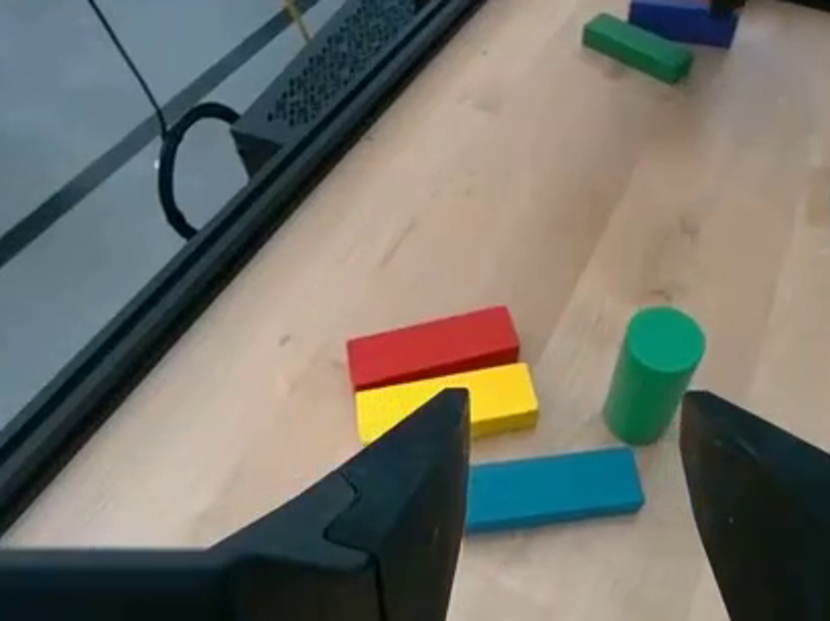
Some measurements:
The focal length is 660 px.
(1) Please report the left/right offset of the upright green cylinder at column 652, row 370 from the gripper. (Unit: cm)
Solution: 3.9 centimeters to the right
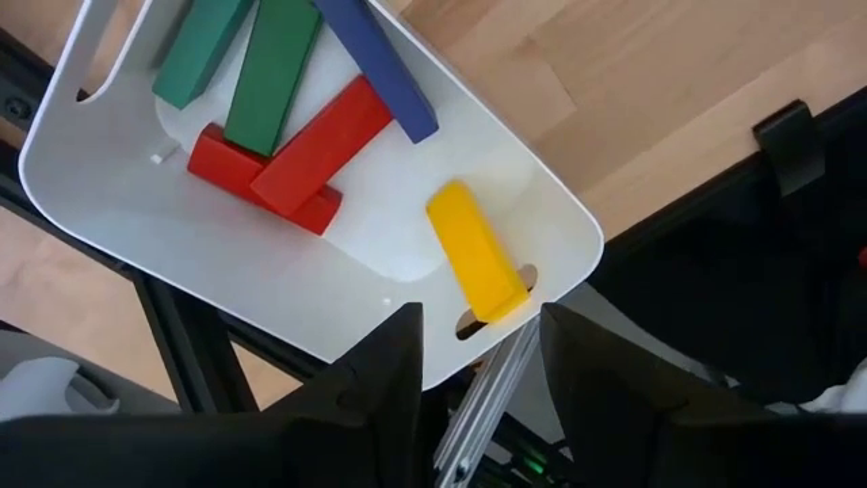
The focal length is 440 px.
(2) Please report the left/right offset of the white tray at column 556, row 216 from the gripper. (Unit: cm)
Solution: 4.8 centimeters to the right
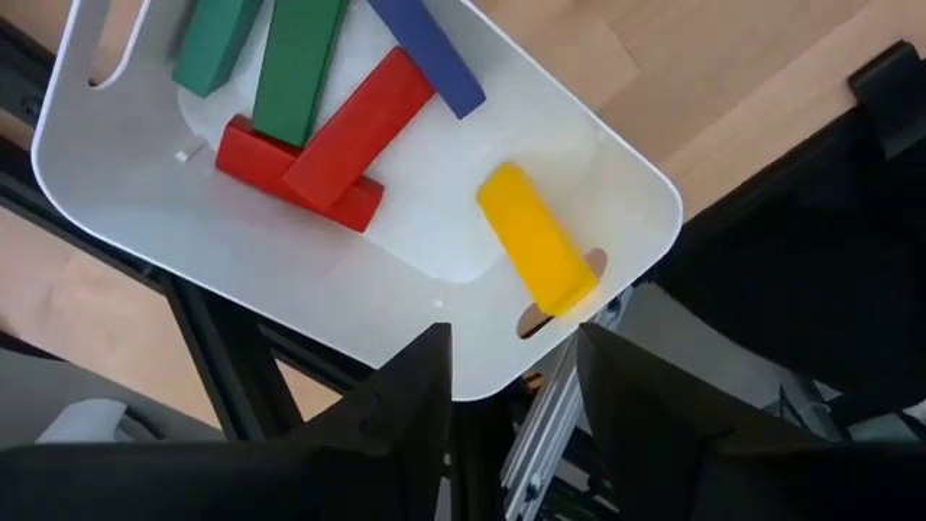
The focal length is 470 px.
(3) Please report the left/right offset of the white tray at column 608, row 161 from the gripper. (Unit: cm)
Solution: 5.8 centimeters to the right
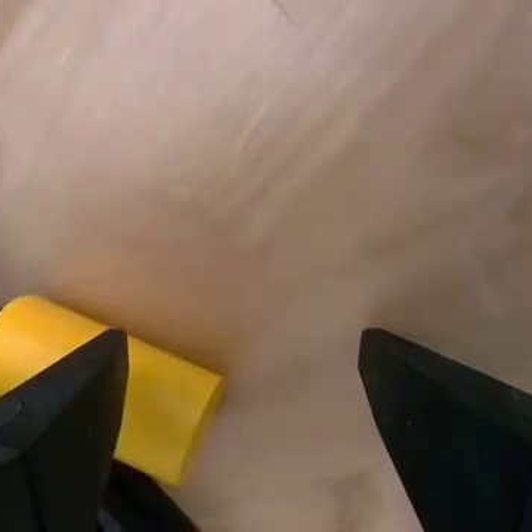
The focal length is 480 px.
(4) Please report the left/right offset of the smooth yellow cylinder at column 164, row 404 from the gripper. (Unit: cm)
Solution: 1.8 centimeters to the left
